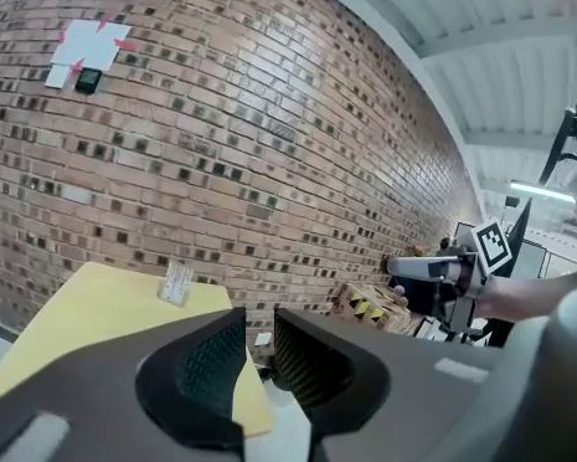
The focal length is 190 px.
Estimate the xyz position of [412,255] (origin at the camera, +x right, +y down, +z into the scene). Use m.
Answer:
(1.144, 0.228, 1.613)

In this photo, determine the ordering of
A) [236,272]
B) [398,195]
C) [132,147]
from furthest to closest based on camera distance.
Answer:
[398,195] → [236,272] → [132,147]

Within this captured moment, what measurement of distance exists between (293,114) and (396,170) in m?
0.86

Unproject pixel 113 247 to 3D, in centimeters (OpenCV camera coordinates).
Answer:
(-67.3, 7.6, 54.0)

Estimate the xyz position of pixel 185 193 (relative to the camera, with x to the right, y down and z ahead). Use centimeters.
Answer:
(-38.6, -14.3, 62.9)

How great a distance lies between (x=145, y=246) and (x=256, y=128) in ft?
2.15

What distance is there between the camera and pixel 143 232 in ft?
1.93

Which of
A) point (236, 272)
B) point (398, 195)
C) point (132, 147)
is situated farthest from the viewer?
point (398, 195)

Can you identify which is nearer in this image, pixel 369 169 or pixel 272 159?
pixel 272 159

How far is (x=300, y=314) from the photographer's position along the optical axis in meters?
0.10

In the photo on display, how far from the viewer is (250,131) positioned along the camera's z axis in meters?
0.68

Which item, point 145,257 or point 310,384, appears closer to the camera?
point 310,384

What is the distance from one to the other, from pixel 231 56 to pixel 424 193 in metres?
1.75

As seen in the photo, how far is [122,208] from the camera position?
0.52 meters

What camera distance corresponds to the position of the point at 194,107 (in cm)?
55.0

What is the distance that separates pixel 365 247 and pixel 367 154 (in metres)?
0.59

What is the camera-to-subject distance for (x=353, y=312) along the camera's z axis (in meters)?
1.11

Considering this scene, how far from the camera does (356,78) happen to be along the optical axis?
2.789 ft

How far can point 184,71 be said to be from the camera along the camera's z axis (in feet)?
1.59

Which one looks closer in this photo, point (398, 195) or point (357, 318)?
point (357, 318)

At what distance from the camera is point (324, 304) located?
47.80 inches

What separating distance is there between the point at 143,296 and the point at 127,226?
27.3cm

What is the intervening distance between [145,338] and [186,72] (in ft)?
2.71
